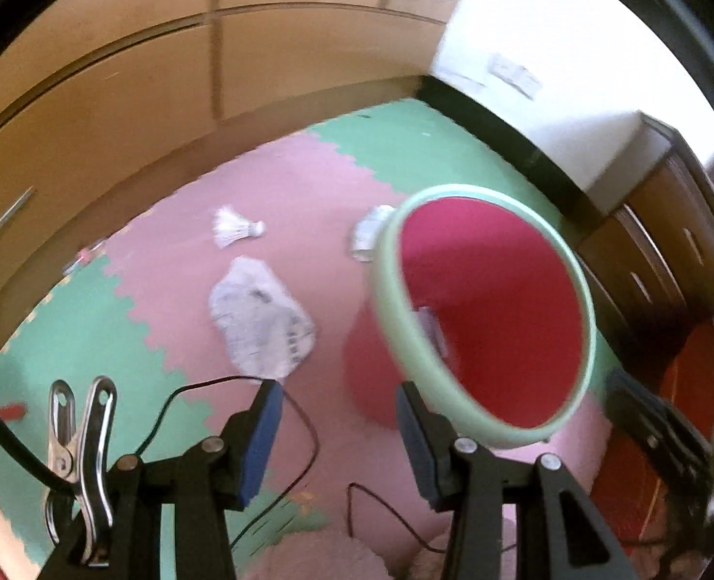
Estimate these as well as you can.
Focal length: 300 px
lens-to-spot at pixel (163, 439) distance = 0.30 m
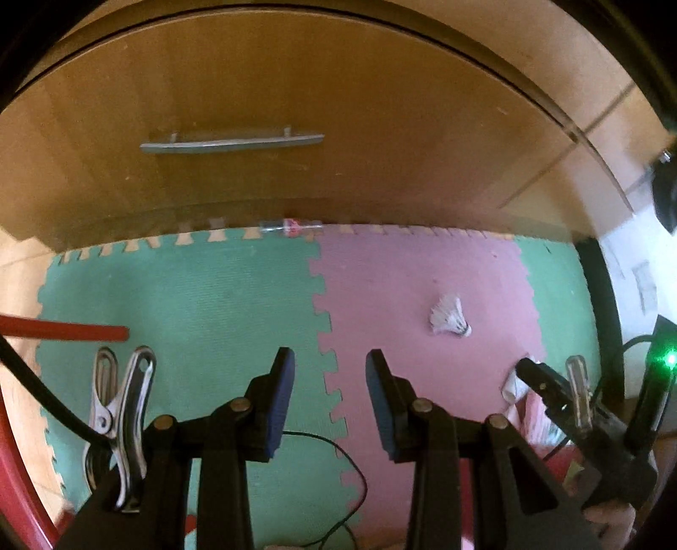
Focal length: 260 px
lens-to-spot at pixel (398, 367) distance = 0.38 m
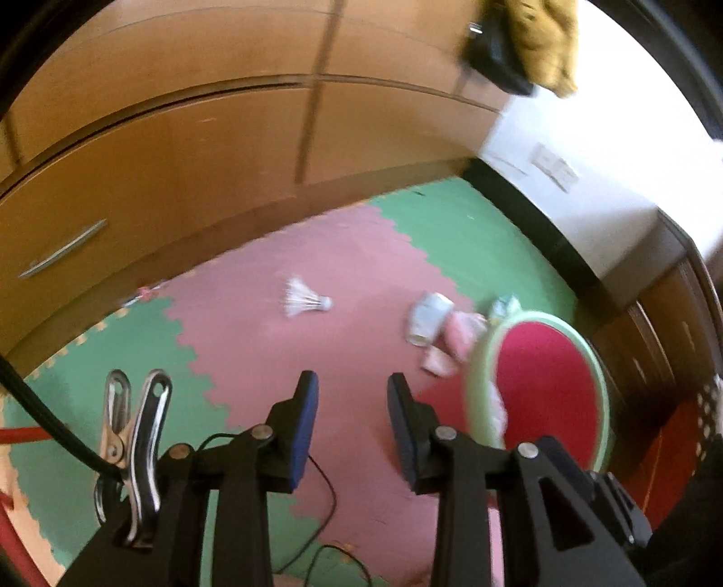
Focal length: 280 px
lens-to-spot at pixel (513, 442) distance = 0.35 m
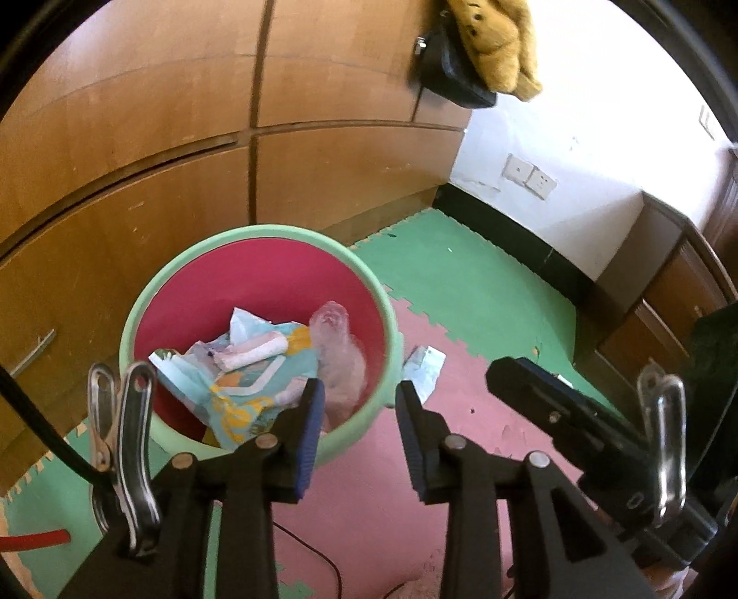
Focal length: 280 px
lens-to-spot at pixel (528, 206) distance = 0.79 m
